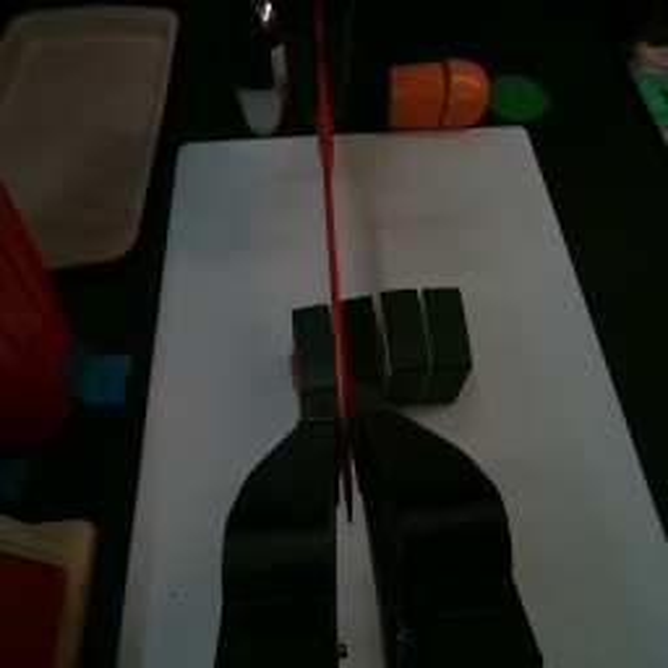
From the orange toy food seen at x=439, y=92 to the spot at pixel x=551, y=27 it is 16.3 cm.
Looking through the camera, the roll seen at x=382, y=348 is about 19.7 cm away.
The estimated distance from the spot at pixel x=512, y=191 to the roll seen at x=382, y=348 is 16.0 cm.
The spot at pixel x=251, y=350 lies at roughly 23.7 cm from the camera.
The Euclidean distance from the spot at pixel x=251, y=350 to the spot at pixel x=379, y=267 measures 9.1 cm.
